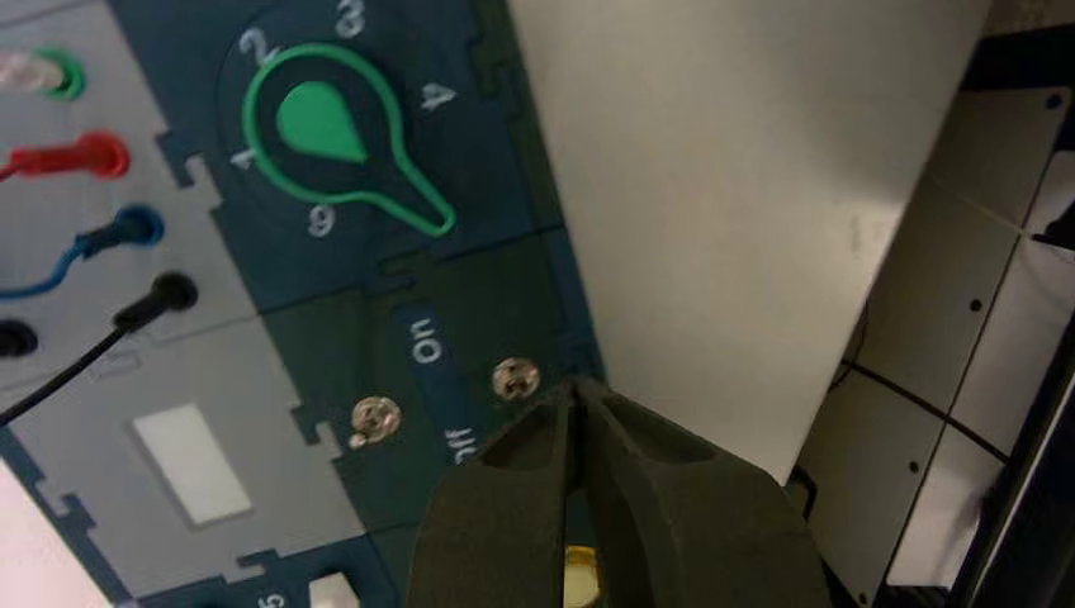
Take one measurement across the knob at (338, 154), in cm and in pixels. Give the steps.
Physical size: about 4.0 cm
Edges: (275, 185), (403, 123)
Size in the image = sqrt((403 - 275)^2 + (185 - 123)^2) = 142 px
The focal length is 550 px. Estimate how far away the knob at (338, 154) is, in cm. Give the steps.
Depth = focal length * physical size / size in the image = 550 * 4.0 / 142 = 15.5 cm
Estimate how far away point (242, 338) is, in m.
0.19
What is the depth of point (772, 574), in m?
0.07
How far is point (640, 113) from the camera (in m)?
0.26
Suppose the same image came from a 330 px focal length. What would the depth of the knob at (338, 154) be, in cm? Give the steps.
Depth = focal length * physical size / size in the image = 330 * 4.0 / 142 = 9.3 cm
